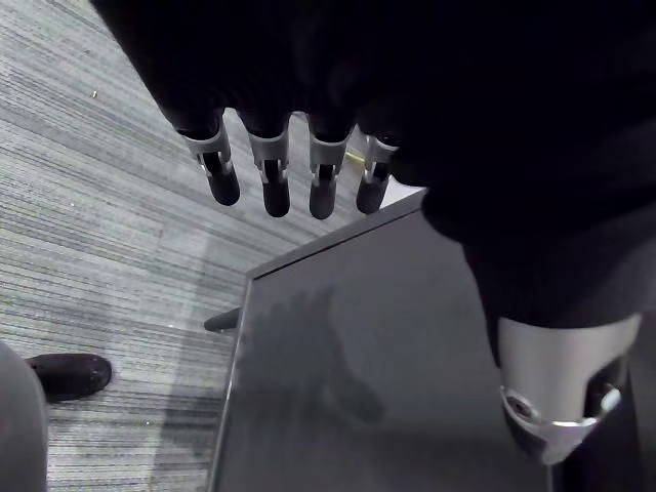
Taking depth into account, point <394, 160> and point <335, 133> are four centimetres apart.
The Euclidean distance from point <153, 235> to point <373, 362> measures fifty-four centimetres.
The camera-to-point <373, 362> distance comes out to twenty-four centimetres.
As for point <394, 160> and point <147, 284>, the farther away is point <147, 284>.
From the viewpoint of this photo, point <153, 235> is sixty centimetres away.
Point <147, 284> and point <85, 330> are twelve centimetres apart.
